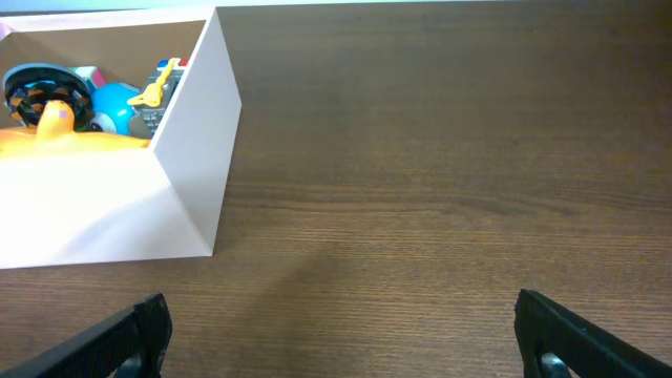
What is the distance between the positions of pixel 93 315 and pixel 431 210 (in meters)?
0.250

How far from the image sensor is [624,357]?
0.061 meters

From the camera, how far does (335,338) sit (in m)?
0.208

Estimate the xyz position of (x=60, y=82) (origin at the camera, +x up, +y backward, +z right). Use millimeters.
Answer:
(81, -260, -210)

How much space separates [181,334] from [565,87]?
0.439m

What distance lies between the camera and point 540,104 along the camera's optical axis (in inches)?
14.03

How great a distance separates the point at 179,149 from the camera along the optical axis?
20.1 cm

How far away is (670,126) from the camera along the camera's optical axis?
327mm

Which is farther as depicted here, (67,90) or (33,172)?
(67,90)

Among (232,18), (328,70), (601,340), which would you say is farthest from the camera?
(232,18)

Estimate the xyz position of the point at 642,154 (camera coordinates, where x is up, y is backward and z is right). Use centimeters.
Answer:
(3.0, -30.4, 27.8)

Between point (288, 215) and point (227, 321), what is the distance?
0.294 ft

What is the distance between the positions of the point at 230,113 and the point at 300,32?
9.21 inches

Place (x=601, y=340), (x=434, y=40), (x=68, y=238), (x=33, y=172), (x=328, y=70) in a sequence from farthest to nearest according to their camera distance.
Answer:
(x=434, y=40) → (x=328, y=70) → (x=68, y=238) → (x=33, y=172) → (x=601, y=340)

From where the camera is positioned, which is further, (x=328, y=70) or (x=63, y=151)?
(x=328, y=70)

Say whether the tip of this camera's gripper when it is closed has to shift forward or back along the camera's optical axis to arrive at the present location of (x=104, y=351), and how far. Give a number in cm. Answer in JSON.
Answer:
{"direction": "back", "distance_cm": 2.5}

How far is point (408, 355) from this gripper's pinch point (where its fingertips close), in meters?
0.132

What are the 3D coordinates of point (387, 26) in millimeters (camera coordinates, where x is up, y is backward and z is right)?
(232, -489, 79)

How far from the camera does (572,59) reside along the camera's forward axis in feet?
1.363

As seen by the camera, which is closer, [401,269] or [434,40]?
[401,269]

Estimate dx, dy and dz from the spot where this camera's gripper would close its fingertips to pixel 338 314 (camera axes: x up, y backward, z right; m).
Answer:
(-0.046, -0.123, 0.004)

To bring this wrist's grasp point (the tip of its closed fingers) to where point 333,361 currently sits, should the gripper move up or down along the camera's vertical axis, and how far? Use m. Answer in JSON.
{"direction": "down", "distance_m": 0.068}

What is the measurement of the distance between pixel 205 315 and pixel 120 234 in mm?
77

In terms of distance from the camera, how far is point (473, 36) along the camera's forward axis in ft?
1.520

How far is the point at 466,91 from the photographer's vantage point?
375 mm

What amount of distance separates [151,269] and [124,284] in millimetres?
19

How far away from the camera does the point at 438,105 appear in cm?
36.1
